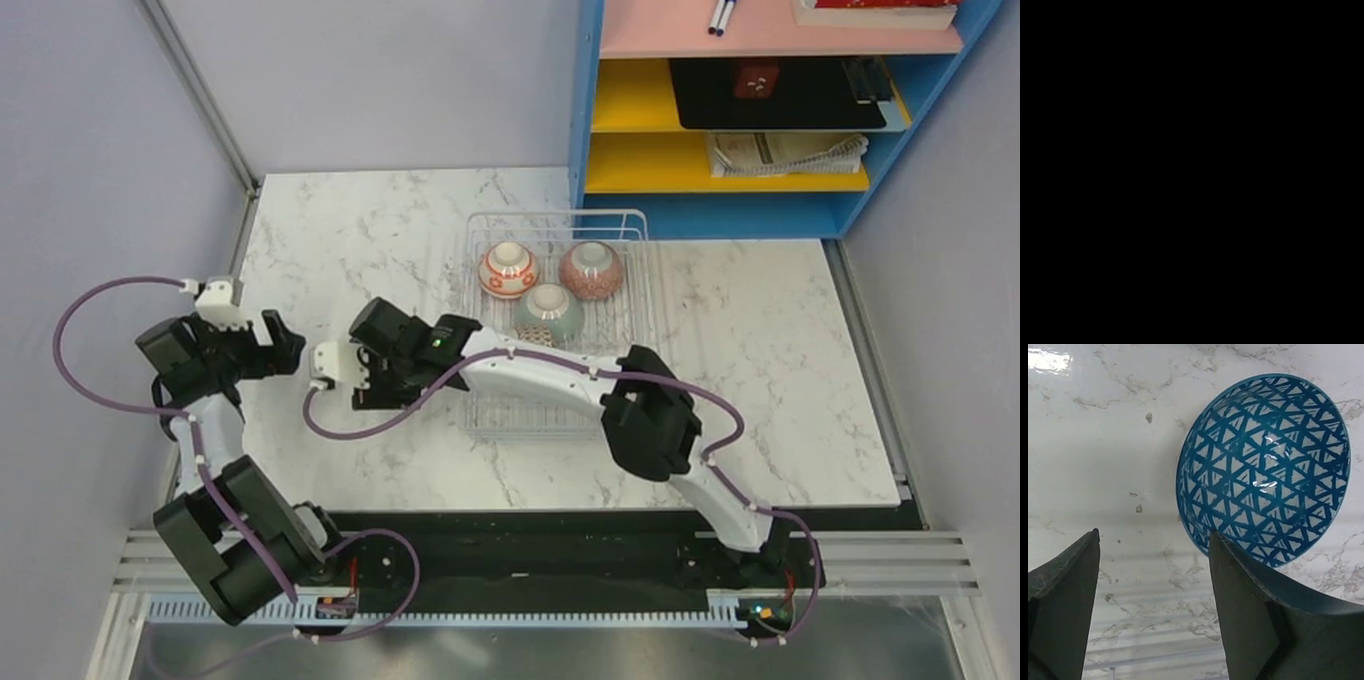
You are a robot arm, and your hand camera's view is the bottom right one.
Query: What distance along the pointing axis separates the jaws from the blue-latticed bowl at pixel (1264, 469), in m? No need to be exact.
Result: 0.08 meters from the fingertips.
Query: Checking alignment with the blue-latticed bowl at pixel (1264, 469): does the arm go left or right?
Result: Pretty sure it's right.
